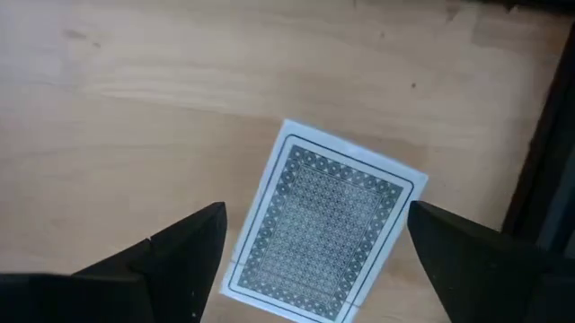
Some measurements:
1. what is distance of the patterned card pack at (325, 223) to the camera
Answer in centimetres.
approx. 13.4 cm
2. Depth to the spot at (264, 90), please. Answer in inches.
approx. 5.3 in
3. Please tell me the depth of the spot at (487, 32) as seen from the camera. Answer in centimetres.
approx. 12.2 cm
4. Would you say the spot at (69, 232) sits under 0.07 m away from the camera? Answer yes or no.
no
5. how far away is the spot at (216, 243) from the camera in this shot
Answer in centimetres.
approx. 9.5 cm
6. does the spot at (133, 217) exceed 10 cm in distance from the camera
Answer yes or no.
yes
